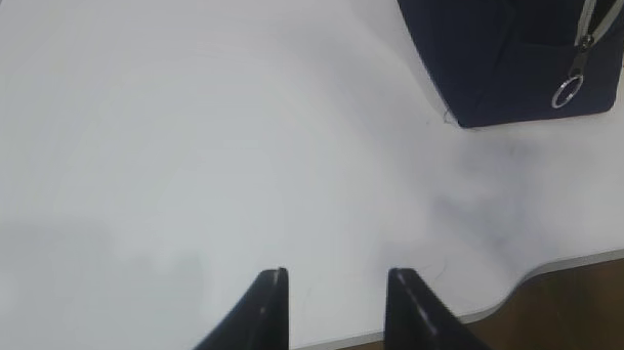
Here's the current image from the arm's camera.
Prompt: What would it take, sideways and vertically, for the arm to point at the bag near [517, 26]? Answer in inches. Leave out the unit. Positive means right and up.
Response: 5.3, 1.7

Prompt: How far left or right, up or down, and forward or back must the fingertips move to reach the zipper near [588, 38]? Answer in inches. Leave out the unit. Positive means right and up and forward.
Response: 7.6, 1.3, 11.8

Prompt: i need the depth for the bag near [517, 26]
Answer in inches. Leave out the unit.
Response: 14.7

